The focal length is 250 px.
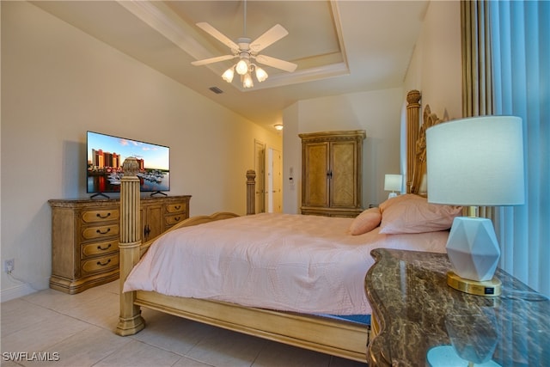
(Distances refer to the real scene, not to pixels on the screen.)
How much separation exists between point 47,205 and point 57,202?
0.56ft

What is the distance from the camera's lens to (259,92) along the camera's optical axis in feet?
15.3

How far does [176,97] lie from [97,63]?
1.30m

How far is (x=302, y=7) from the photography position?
2828 millimetres

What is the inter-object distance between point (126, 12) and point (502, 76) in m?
3.14

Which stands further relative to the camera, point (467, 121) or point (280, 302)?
point (280, 302)

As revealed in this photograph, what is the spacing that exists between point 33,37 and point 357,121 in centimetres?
448

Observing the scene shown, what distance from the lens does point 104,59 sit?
3.14 meters

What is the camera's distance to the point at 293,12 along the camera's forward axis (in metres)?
2.92

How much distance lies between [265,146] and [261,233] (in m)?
5.94

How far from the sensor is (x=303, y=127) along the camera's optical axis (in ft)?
16.7

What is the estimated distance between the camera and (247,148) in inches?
256

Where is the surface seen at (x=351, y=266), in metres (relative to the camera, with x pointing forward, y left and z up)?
(1.30, -0.39, -0.43)

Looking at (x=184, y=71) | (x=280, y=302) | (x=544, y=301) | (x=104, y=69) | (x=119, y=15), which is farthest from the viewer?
(x=184, y=71)

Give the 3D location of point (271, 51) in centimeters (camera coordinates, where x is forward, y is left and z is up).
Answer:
(374, 4, 193)

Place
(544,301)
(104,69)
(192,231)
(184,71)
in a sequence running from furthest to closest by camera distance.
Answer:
1. (184,71)
2. (104,69)
3. (192,231)
4. (544,301)

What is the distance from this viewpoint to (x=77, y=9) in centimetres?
255

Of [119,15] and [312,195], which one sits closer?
[119,15]

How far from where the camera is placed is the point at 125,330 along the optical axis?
1839 mm

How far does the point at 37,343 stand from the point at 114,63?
10.1 ft

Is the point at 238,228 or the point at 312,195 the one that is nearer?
the point at 238,228

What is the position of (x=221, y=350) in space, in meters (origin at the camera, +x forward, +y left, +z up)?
(1.71, 0.36, -1.12)

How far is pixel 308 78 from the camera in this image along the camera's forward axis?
4.16 meters
